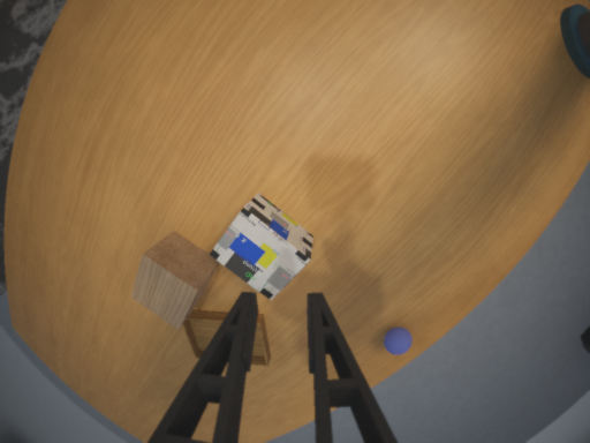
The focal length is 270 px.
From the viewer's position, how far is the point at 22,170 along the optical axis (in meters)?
0.26

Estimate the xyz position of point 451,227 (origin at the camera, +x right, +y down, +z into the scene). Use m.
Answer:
(0.146, 0.006, 0.226)

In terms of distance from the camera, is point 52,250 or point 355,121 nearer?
point 355,121

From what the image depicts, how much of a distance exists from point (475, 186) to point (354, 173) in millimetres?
117

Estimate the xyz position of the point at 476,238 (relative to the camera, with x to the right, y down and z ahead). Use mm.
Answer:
(178, 16, 227)

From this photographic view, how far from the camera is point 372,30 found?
181mm

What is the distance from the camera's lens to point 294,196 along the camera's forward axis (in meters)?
0.23

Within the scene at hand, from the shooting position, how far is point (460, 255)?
0.23 meters

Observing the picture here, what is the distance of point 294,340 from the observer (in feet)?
0.93

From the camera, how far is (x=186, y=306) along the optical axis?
214mm

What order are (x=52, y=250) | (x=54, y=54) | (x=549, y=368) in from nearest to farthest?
(x=54, y=54) < (x=52, y=250) < (x=549, y=368)

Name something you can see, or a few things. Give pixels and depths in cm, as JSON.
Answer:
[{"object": "ball", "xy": [398, 340], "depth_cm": 24.1}, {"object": "block", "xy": [173, 278], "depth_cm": 20.6}, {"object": "tray", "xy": [206, 331], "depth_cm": 29.0}, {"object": "box", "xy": [264, 247], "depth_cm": 19.6}]

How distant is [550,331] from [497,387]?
59.6cm

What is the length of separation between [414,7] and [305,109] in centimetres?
13.8

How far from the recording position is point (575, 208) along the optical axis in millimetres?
976

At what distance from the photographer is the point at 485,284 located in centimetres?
24.1

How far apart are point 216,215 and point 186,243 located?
0.140ft

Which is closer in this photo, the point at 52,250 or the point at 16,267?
the point at 52,250
